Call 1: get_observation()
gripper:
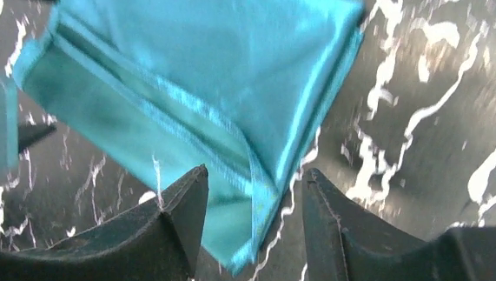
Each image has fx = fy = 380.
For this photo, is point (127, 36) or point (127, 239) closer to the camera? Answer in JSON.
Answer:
{"result": "point (127, 239)"}
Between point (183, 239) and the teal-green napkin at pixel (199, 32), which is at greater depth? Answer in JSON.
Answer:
{"result": "teal-green napkin at pixel (199, 32)"}
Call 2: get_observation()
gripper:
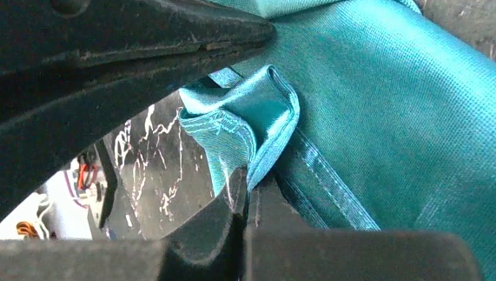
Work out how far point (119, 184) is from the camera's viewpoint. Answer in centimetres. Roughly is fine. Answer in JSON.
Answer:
{"result_cm": 34}
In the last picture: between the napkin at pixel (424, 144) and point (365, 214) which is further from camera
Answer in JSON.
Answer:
{"result": "point (365, 214)"}
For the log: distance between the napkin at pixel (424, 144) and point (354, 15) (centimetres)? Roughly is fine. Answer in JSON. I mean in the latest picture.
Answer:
{"result_cm": 4}
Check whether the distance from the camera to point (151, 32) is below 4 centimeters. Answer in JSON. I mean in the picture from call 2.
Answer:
{"result": false}
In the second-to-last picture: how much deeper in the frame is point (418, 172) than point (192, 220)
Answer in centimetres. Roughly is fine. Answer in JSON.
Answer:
{"result_cm": 8}
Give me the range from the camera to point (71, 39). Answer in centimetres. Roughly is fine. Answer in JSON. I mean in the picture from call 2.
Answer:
{"result_cm": 8}
